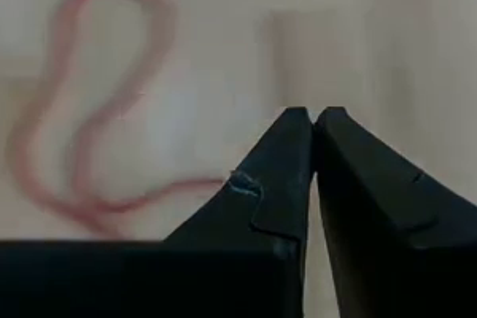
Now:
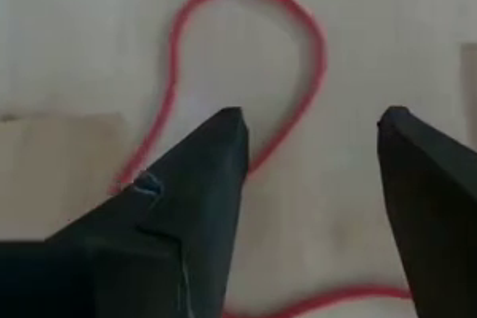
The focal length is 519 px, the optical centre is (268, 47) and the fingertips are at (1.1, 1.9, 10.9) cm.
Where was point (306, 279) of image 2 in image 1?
[162, 173]
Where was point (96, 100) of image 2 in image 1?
[11, 66]
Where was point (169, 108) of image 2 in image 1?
[65, 69]
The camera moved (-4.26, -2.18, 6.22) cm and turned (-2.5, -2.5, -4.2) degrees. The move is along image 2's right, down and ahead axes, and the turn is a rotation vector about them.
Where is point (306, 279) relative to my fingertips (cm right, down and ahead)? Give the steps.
In image 1: (162, 173)
Lens distortion: small
Corrected for the turn = (162, 173) rotated by (2.5, 2.5, 4.2) degrees = (178, 141)
Disparity in y = 141 - 279 = -138 px
Pixels from centre = 141 - 47 = 94 px
Depth = (focal length · move down - pixels from centre · move ahead) / disparity = (519 · (-2.18) - 94 · 6.22) / (-138) = (-1131.42 - 584.68) / (-138) = -1716.1 / (-138) = 12.4 cm
Right of the camera = (x - centre x) · depth / focal length = (306 - 268) · 12.4 / 519 = 0.9 cm
Down from the camera = (y - centre y) · depth / focal length = (279 - 47) · 12.4 / 519 = 5.5 cm
From the fingertips = (right, down, depth) - fingertips = (0.9, 5.5, 12.4) - (1.1, 1.9, 10.9) = (-0.2, 3.6, 1.5) cm
Between the fingers? no
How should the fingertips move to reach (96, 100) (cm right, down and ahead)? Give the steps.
In image 1: (11, 66)
Lens distortion: small
Corrected for the turn = (11, 66) rotated by (2.5, 2.5, 4.2) degrees = (39, 26)
Disparity in y = 26 - 100 = -74 px
Pixels from centre = 26 - 47 = -21 px
Depth = (focal length · move down - pixels from centre · move ahead) / disparity = (519 · (-2.18) - (-21) · 6.22) / (-74) = (-1131.42 - (-130.62)) / (-74) = -1000.8 / (-74) = 13.5 cm
Right of the camera = (x - centre x) · depth / focal length = (96 - 268) · 13.5 / 519 = -4.5 cm
Down from the camera = (y - centre y) · depth / focal length = (100 - 47) · 13.5 / 519 = 1.4 cm
From the fingertips = (right, down, depth) - fingertips = (-4.5, 1.4, 13.5) - (1.1, 1.9, 10.9) = (-5.6, -0.5, 2.6) cm
Between the fingers? no
